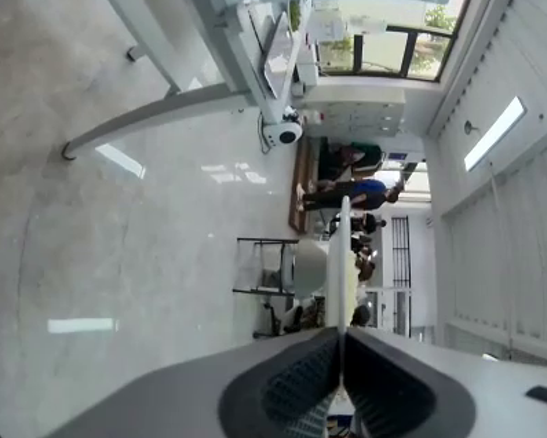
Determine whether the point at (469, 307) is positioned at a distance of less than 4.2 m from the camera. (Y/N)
Y
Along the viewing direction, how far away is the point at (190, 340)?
1.00 m
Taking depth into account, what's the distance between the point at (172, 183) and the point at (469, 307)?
3.35 m
